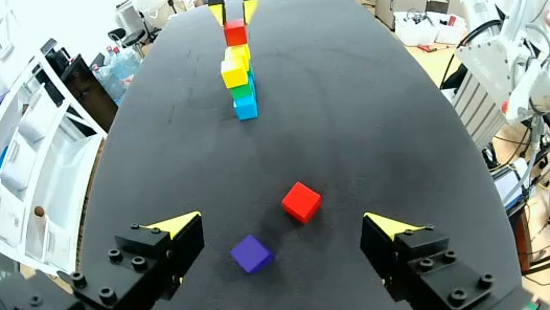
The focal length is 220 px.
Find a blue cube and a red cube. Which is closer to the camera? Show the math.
Blue cube: pixel (246, 110), depth: about 32.7 cm
Red cube: pixel (302, 201), depth: about 22.4 cm
Comparison: 22.4 < 32.7
Closer: red cube
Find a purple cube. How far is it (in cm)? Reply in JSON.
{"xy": [251, 253], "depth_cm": 19.6}
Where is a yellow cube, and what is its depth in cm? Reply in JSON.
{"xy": [232, 68], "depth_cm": 28.1}
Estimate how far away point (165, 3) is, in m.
1.544
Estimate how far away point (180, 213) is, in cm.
26.3
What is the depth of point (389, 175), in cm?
25.2
